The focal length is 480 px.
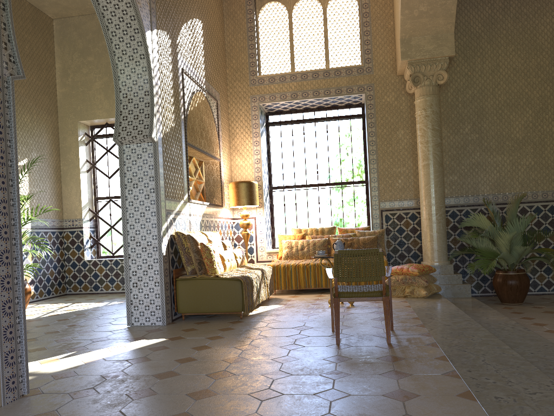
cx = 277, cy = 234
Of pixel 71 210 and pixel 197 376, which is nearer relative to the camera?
pixel 197 376

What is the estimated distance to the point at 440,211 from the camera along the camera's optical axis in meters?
11.3

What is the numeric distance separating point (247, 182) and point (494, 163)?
243 inches

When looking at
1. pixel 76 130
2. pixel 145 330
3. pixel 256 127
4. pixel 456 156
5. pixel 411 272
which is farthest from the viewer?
pixel 76 130

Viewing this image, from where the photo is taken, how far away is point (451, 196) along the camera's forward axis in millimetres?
12085

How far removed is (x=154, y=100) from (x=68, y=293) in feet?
26.4

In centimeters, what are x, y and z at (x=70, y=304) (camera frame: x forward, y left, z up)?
(1170, 506, -169)

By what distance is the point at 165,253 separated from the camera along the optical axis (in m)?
8.26

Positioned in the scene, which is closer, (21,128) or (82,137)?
(21,128)

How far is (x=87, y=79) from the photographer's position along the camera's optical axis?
13.7 meters

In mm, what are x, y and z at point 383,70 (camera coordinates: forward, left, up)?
(12341, -2739, 4223)

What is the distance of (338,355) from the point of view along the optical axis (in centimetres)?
561

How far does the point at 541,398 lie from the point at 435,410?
94 cm

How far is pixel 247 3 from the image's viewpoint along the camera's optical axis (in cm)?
1291

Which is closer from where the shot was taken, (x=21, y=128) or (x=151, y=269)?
(x=151, y=269)

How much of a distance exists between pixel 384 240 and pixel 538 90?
5.19 meters

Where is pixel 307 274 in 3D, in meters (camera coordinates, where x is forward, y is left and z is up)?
(11.36, -0.72, -0.95)

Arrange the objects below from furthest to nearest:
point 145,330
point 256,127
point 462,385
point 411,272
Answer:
point 256,127, point 411,272, point 145,330, point 462,385

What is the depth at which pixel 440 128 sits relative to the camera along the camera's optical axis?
11342 millimetres

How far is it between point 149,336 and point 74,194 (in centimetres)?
808

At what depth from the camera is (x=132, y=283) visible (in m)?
8.18

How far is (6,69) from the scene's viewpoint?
466 cm

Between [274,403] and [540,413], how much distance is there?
6.80 ft
